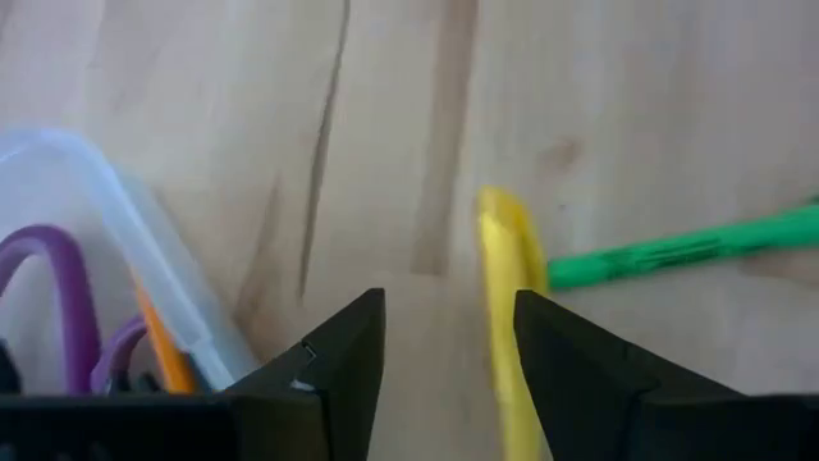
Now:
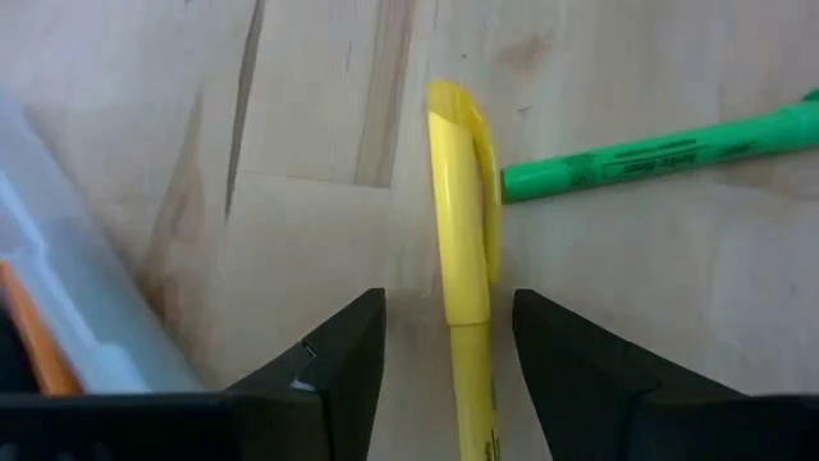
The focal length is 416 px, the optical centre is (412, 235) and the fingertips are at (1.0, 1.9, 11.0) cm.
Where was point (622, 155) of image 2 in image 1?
[654, 253]
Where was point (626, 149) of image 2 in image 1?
[657, 247]
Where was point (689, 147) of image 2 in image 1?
[711, 247]
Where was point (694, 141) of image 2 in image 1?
[716, 241]
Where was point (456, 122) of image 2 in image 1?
[505, 225]
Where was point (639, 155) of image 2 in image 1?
[669, 253]
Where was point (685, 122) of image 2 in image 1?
[705, 221]
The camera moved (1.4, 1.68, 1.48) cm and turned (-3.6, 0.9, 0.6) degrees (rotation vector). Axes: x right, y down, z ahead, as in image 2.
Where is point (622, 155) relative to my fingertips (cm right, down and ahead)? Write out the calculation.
Same point in image 1: (654, 253)
Lens distortion: small
With the camera's turn undone = (654, 253) rotated by (3.6, -0.9, -0.6) degrees = (645, 224)
Shift in y = 224 - 155 = 69 px
Pixels from centre = 224 - 235 = -11 px
Depth = (focal length * move down - pixels from centre * move ahead) / shift = (416 * 1.68 - (-11) * 1.48) / 69 = (698.88 - (-16.28)) / 69 = 715.16 / 69 = 10.4 cm
Right of the camera = (x - centre x) * depth / focal length = (622 - 412) * 10.4 / 416 = 5.2 cm
Down from the camera = (y - centre y) * depth / focal length = (155 - 235) * 10.4 / 416 = -2.0 cm
Offset = (right, down, depth) - fingertips = (5.2, -2.0, 10.4) - (1.0, 1.9, 11.0) = (4.2, -3.9, -0.6) cm
Would the fingertips close on that exact spot? no
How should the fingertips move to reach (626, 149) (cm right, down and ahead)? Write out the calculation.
Same point in image 1: (657, 247)
Lens distortion: small
With the camera's turn undone = (657, 247) rotated by (3.6, -0.9, -0.6) degrees = (648, 218)
Shift in y = 218 - 149 = 69 px
Pixels from centre = 218 - 235 = -17 px
Depth = (focal length * move down - pixels from centre * move ahead) / shift = (416 * 1.68 - (-17) * 1.48) / 69 = (698.88 - (-25.16)) / 69 = 724.04 / 69 = 10.5 cm
Right of the camera = (x - centre x) * depth / focal length = (626 - 412) * 10.5 / 416 = 5.4 cm
Down from the camera = (y - centre y) * depth / focal length = (149 - 235) * 10.5 / 416 = -2.2 cm
Offset = (right, down, depth) - fingertips = (5.4, -2.2, 10.5) - (1.0, 1.9, 11.0) = (4.4, -4.1, -0.5) cm
Would the fingertips close on that exact spot? no
